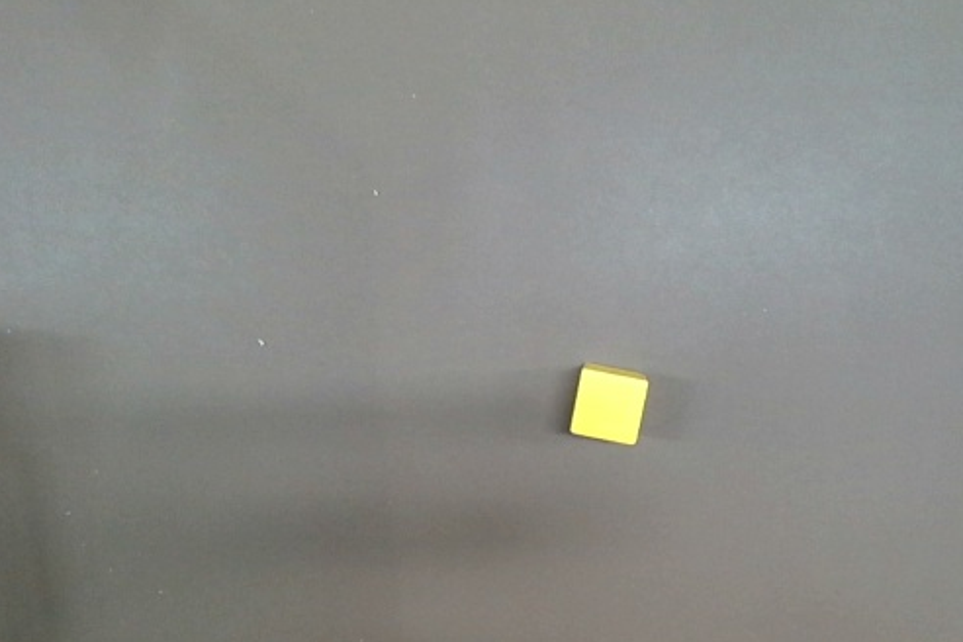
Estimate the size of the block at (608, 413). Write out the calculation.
Physical size ≈ 5.2 cm
Edges: (603, 438), (617, 369)
Apparent size = √((617 - 603)² + (438 - 369)²) = 70 px
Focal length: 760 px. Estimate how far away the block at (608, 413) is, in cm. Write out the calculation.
Distance = focal length · physical size / apparent size = 760 · 5.2 / 70 = 56.5 cm
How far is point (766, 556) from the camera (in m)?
0.62
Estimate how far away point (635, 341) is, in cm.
59.6
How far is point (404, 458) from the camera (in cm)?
61.9
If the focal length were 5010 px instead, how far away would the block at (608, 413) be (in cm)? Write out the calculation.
Distance = focal length · physical size / apparent size = 5010 · 5.2 / 70 = 372.2 cm
